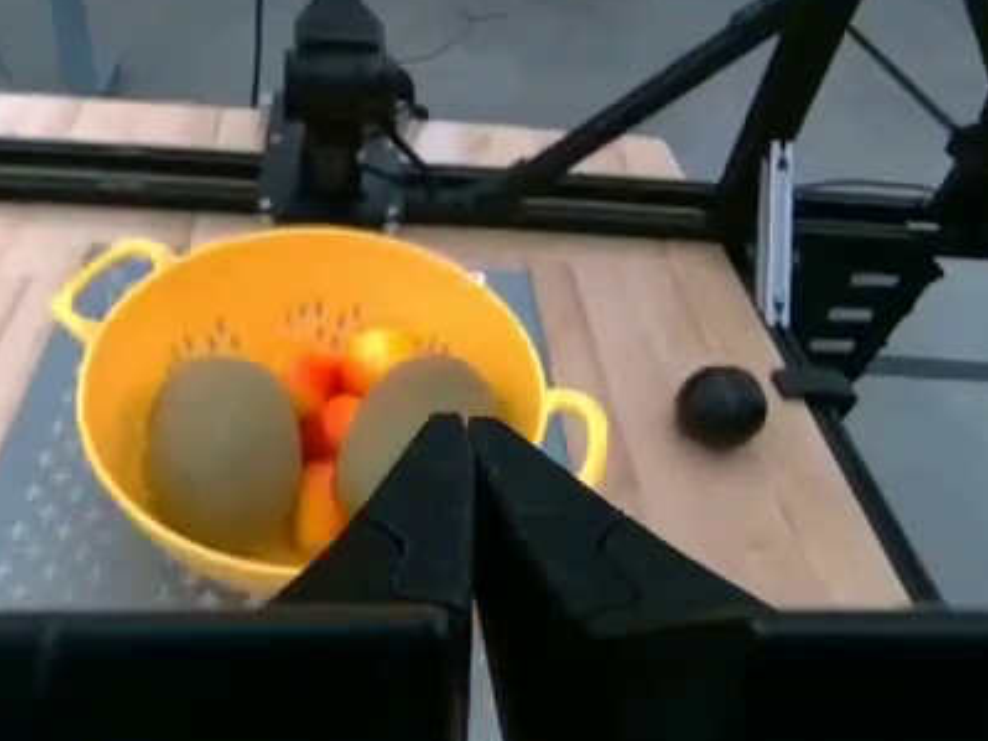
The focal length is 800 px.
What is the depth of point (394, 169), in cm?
71.9
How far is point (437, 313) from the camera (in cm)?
31.1
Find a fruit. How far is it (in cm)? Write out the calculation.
Position in the image: (221, 425)
Opposite edges: (149, 447), (300, 460)
Span in pixels = sqrt((300 - 149)^2 + (460 - 447)^2) = 152 px
Real span ≈ 4.8 cm
Distance = focal length * real span / span in pixels = 800 * 4.8 / 152 = 25.3 cm
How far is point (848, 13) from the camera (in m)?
0.583
